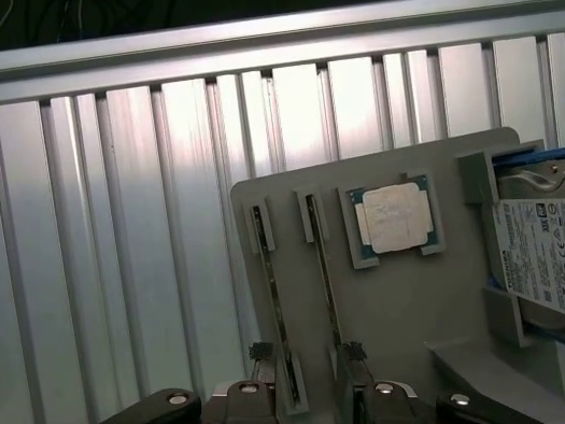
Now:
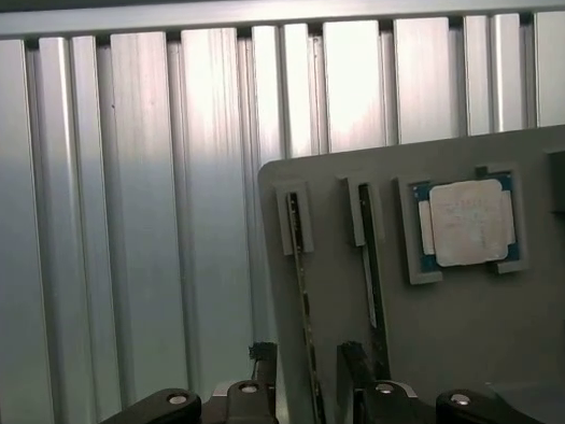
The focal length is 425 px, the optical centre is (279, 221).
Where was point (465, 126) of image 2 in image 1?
[391, 140]
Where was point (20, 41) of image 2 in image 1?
[36, 102]
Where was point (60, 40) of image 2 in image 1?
[67, 98]
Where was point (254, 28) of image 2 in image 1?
[218, 77]
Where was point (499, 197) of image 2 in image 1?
[418, 196]
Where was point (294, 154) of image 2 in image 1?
[257, 173]
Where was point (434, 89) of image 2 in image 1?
[364, 114]
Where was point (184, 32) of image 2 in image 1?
[163, 85]
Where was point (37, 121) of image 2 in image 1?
[53, 162]
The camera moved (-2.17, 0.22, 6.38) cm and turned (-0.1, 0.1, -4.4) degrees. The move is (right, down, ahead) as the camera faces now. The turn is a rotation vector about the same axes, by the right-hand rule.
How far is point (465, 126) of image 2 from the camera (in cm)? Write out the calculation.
In image 1: (391, 140)
Lens distortion: small
With the camera's turn undone = (391, 140) rotated by (0.1, -0.1, 4.4) degrees = (396, 148)
Shift in x = 396 - 465 = -69 px
Pixels from centre = 396 - 279 = 117 px
Depth = (focal length * move right - pixels from centre * move ahead) / shift = (425 * (-2.17) - 117 * 6.38) / (-69) = (-922.25 - 746.46) / (-69) = -1668.71 / (-69) = 24.2 cm
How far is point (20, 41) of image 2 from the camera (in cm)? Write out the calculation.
In image 1: (36, 102)
Lens distortion: small
With the camera's turn undone = (36, 102) rotated by (0.1, -0.1, 4.4) degrees = (45, 83)
Shift in y = 83 - 41 = 42 px
Pixels from centre = 83 - 221 = -138 px
Depth = (focal length * move down - pixels from centre * move ahead) / shift = (425 * 0.22 - (-138) * 6.38) / 42 = (93.5 - (-880.44)) / 42 = 973.94 / 42 = 23.2 cm
